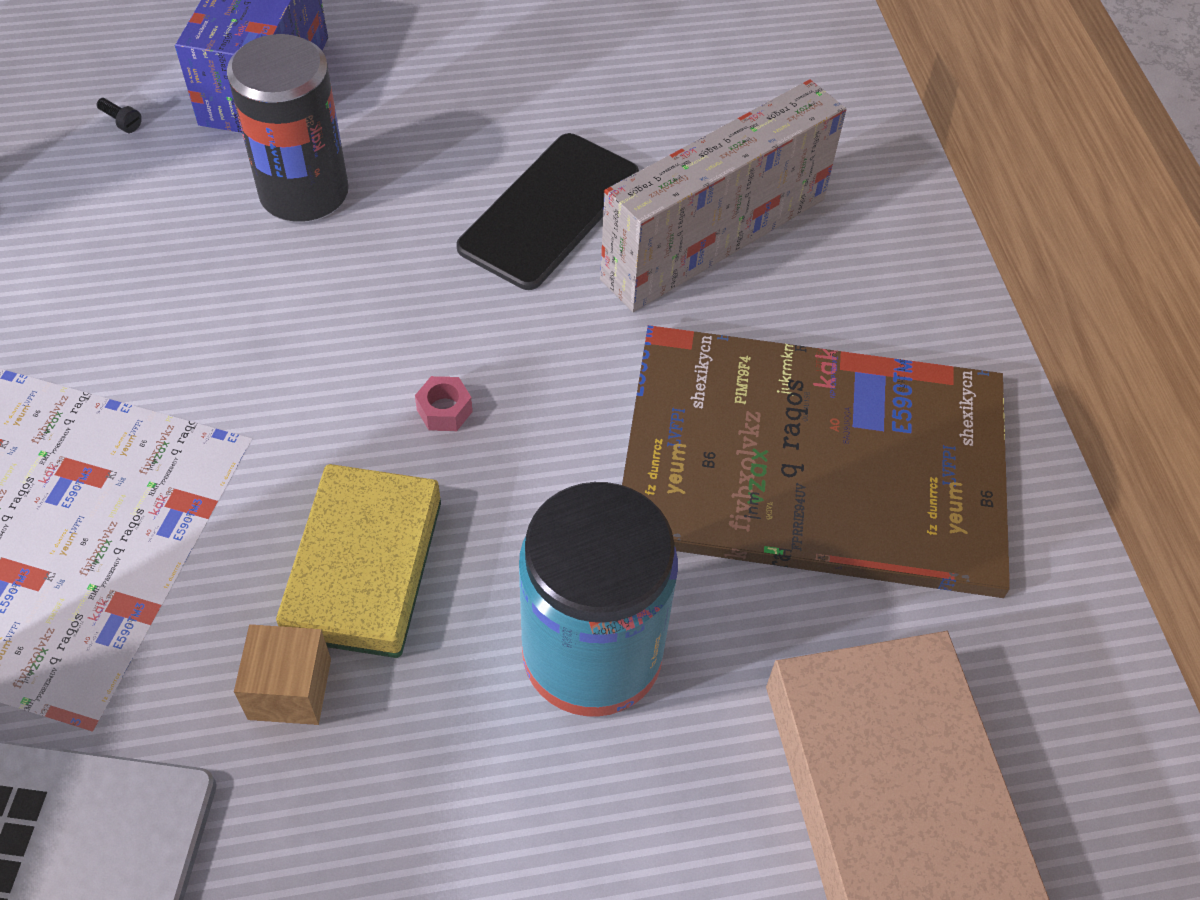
between the book at (824, 460) and the jar at (596, 597) which is further from camera
[A] the book
[B] the jar

A

Need to know if the sponge at (362, 559) is further from the camera than the surface at (866, 98).
[A] No
[B] Yes

A

Find the distance between the nut at (443, 391) and the camera.
[A] 34.2 inches
[B] 21.4 inches

A

What depth does the camera see the surface at (717, 152) at?
[A] 55.2 inches
[B] 34.8 inches
[C] 87.7 inches

B

The surface at (246, 205) — depth?
[A] 38.0 inches
[B] 20.8 inches

A

